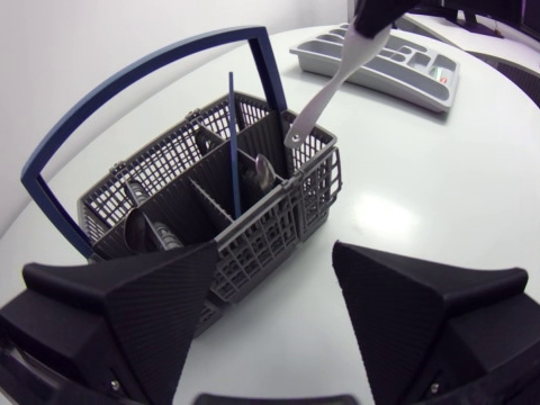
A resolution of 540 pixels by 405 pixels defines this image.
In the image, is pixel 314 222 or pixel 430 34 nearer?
pixel 314 222

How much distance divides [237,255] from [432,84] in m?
0.491

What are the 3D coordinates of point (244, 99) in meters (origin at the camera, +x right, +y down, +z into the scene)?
(-0.029, -0.115, 0.268)

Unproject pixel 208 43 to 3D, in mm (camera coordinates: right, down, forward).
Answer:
(-42, -107, 145)

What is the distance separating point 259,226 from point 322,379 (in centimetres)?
15.8

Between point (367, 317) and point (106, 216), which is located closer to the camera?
point (367, 317)

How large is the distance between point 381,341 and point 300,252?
0.211 m

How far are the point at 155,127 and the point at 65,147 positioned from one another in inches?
10.52

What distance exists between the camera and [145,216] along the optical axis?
19.2 cm

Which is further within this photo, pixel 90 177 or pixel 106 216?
pixel 90 177

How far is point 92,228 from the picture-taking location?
204 millimetres

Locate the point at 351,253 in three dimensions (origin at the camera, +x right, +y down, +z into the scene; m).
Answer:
(0.029, 0.019, 0.088)

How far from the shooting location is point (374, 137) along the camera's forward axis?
1.194 ft

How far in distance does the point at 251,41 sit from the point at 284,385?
302mm

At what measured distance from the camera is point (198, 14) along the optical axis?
548 millimetres

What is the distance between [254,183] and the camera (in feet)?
0.744

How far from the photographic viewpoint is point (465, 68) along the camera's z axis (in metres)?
0.490

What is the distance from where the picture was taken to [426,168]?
0.314 metres

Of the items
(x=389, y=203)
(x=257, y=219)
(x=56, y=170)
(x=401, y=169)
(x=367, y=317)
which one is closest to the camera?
(x=367, y=317)

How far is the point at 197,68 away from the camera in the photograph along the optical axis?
62.9 cm

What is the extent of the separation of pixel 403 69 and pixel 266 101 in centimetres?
36.8

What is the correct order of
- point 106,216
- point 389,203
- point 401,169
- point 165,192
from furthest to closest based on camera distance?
point 401,169 → point 389,203 → point 106,216 → point 165,192

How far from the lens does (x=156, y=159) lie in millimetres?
254
